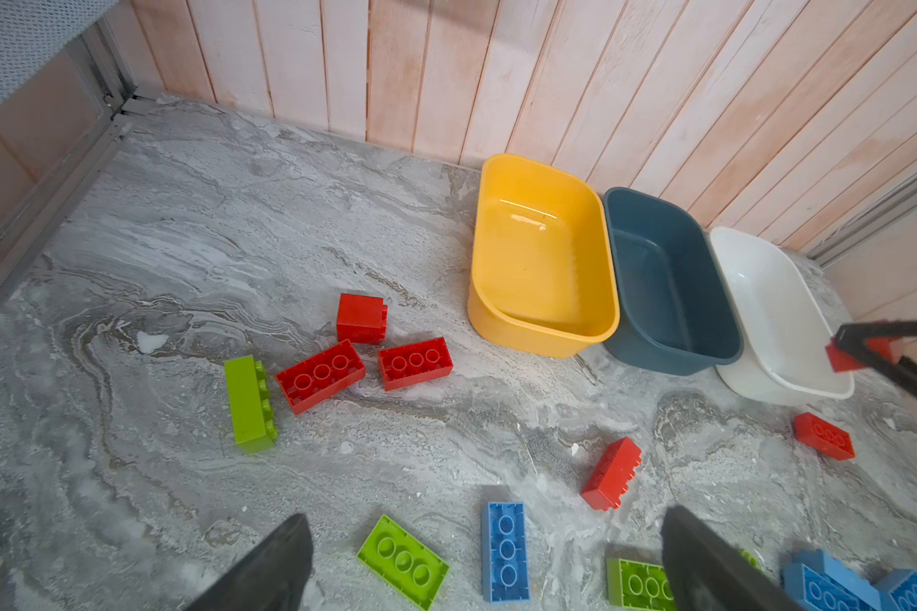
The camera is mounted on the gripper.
Question: Suppose I flip the picture like a mirror. Where does the lime green lego at <255, 432> land relative to the red lego at <604, 490>: right or left?
Answer: Right

Question: Moving the lime green lego at <255, 432> away from the photo's centre by pushing: which side is the pusher on, right or left?
Answer: Right

